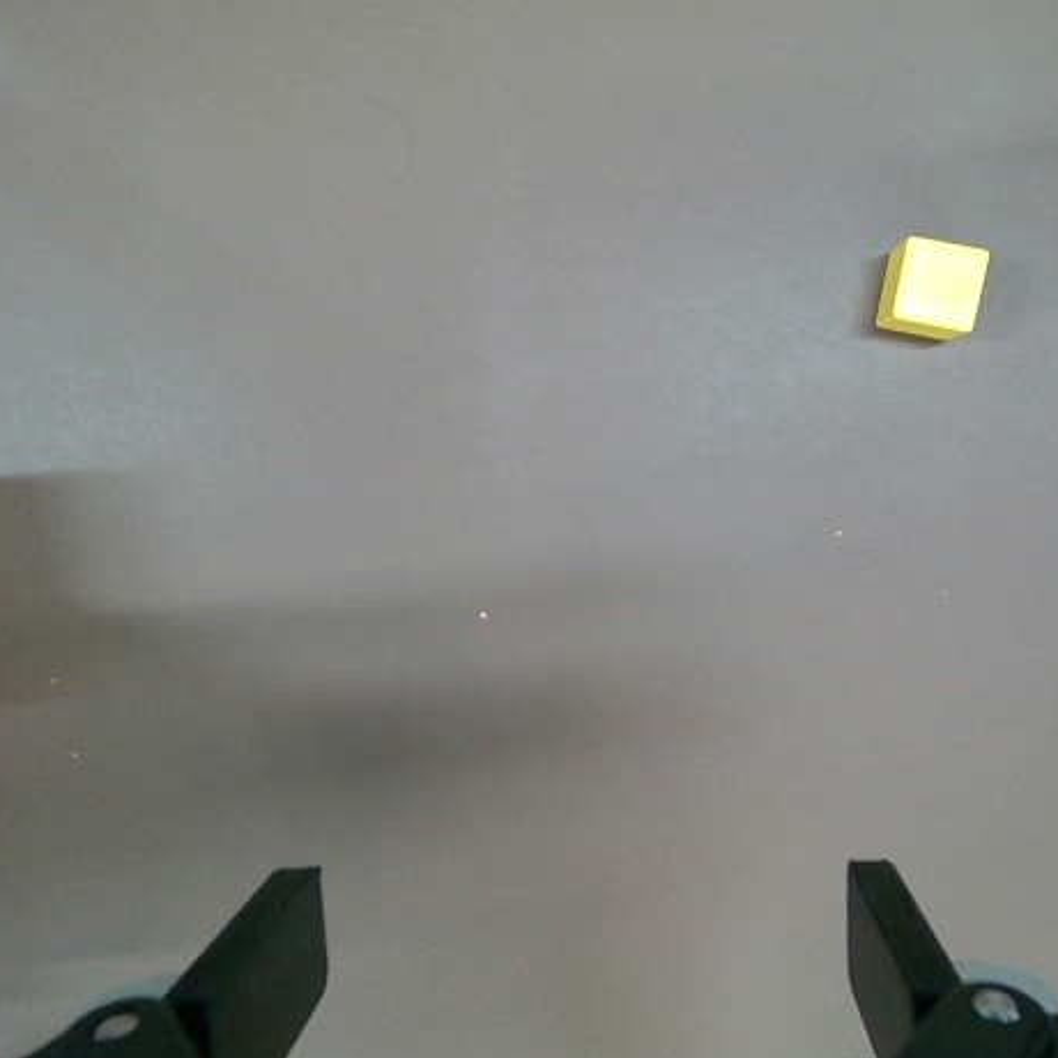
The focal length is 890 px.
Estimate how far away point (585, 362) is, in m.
0.581
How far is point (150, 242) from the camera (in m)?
0.580
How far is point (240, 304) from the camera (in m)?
0.584
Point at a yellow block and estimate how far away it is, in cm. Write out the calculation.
Pixel: (932, 277)
Edges: (886, 280), (981, 297)
Apparent span = sqrt((981 - 886)^2 + (297 - 280)^2) = 97 px
Actual span ≈ 5.6 cm
Distance from the camera = focal length * actual span / apparent span = 890 * 5.6 / 97 = 51.4 cm
